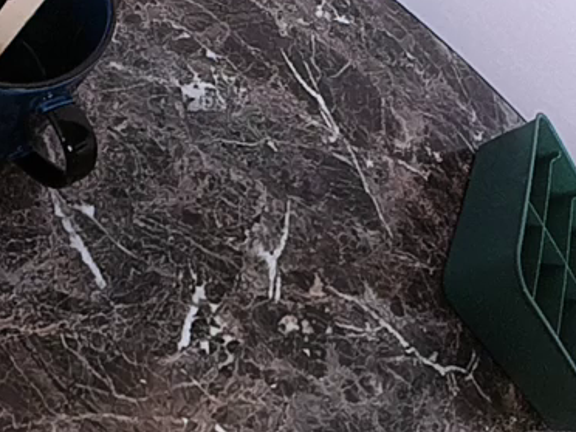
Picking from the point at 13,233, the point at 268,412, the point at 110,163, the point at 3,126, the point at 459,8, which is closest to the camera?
the point at 3,126

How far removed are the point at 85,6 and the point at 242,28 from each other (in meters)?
0.175

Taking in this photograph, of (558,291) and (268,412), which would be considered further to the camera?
(558,291)

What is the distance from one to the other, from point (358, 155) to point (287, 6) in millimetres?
137

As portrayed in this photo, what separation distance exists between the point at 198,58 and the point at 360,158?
152 mm

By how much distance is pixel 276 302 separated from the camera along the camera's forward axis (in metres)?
0.330

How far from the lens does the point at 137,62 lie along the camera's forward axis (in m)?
0.312

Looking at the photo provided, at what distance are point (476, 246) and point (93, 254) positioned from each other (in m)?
0.303

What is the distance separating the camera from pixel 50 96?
18.7 centimetres

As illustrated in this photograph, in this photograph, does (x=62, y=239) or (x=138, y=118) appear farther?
(x=138, y=118)

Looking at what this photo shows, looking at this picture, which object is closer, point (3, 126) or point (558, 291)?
point (3, 126)

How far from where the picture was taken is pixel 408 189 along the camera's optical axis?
0.453 meters

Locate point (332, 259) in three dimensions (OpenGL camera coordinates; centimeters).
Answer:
(3.1, -3.0, -37.2)

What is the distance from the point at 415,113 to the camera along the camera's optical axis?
49.7 centimetres

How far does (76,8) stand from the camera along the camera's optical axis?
0.221m

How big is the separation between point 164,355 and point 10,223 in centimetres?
10.7

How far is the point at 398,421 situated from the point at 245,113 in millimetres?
250

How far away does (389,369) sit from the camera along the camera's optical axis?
15.01 inches

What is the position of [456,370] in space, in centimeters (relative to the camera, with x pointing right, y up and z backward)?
(14.8, -13.3, -43.6)

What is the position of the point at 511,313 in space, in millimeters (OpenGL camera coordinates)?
(185, -77, -408)

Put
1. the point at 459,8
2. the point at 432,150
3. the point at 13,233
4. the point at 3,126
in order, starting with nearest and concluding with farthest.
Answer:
1. the point at 3,126
2. the point at 13,233
3. the point at 432,150
4. the point at 459,8

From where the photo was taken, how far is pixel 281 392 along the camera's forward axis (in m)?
0.314

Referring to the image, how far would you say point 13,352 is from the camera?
222mm
